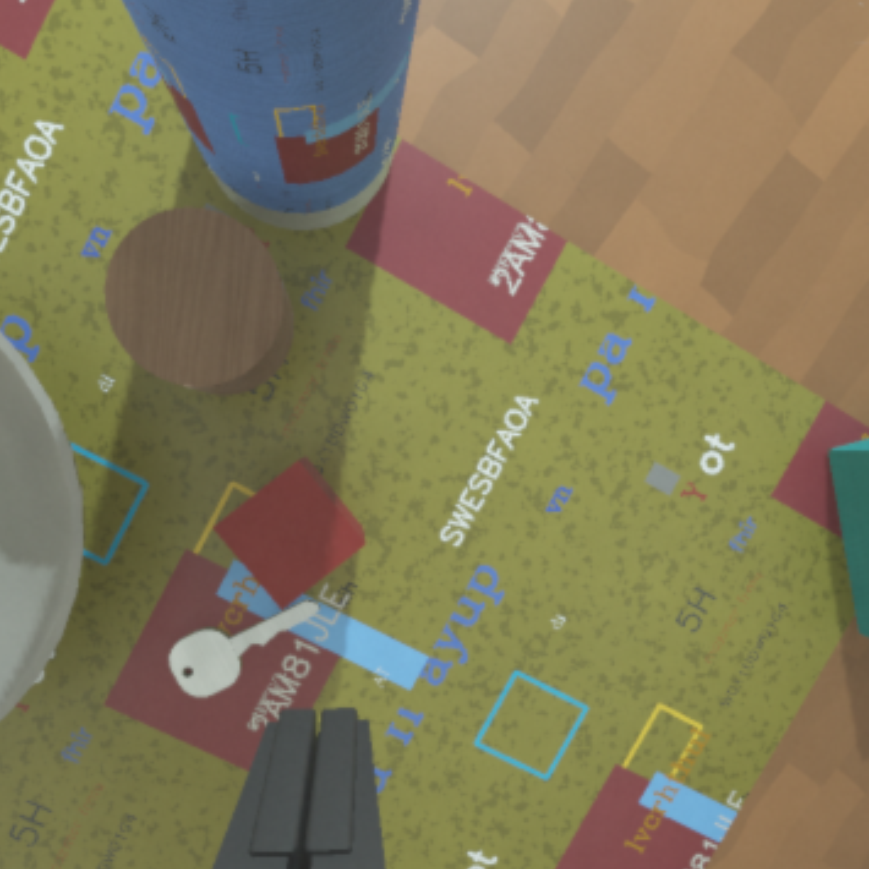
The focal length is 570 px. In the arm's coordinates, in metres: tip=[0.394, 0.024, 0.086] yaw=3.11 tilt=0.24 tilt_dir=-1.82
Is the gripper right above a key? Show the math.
Key: pixel (226, 649)
Spot straight below the gripper: (334, 579)
Gap right in the image ≈ -0.039 m
Gap up in the image ≈ -0.023 m
Image right, in the arm's axes = (cos(yaw), sin(yaw)) = (cos(3.11), sin(3.11)) = (-1.000, 0.032)
Image up, in the arm's axes = (-sin(yaw), cos(yaw)) = (-0.032, -1.000)
Move = gap right × image right + gap up × image up = -0.039 × (-1.000, 0.032) + (-0.023) × (-0.032, -1.000) = (0.040, 0.022) m
New position = tip + move = (0.394, 0.024) + (0.040, 0.022) = (0.434, 0.046) m
Distance to move = √(0.040² + 0.022²) = 0.046 m
Lined up (within 0.02 m)? 0.046 ≥ 0.02, so no
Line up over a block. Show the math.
Block: pixel (292, 532)
Spot straight below the gripper: (334, 579)
Gap right in the image ≈ -0.012 m
Gap up in the image ≈ 0.024 m
Image right, in the arm's axes = (cos(yaw), sin(yaw)) = (cos(3.11), sin(3.11)) = (-1.000, 0.032)
Image up, in the arm's axes = (-sin(yaw), cos(yaw)) = (-0.032, -1.000)
Move = gap right × image right + gap up × image up = -0.012 × (-1.000, 0.032) + 0.024 × (-0.032, -1.000) = (0.011, -0.024) m
New position = tip + move = (0.394, 0.024) + (0.011, -0.024) = (0.405, 0.000) m
Distance to move = √(0.011² + (-0.024)²) = 0.026 m
Lined up to begin with (within 0.02 m)? 0.026 ≥ 0.02, so no
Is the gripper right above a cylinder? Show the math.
Cylinder: pixel (199, 302)
Spot straight below the gripper: (334, 579)
Gap right in the image ≈ -0.035 m
Gap up in the image ≈ 0.091 m
Image right, in the arm's axes = (cos(yaw), sin(yaw)) = (cos(3.11), sin(3.11)) = (-1.000, 0.032)
Image up, in the arm's axes = (-sin(yaw), cos(yaw)) = (-0.032, -1.000)
Move = gap right × image right + gap up × image up = -0.035 × (-1.000, 0.032) + 0.091 × (-0.032, -1.000) = (0.032, -0.092) m
New position = tip + move = (0.394, 0.024) + (0.032, -0.092) = (0.426, -0.068) m
Distance to move = √(0.032² + (-0.092)²) = 0.097 m
Lined up (within 0.02 m)? 0.097 ≥ 0.02, so no
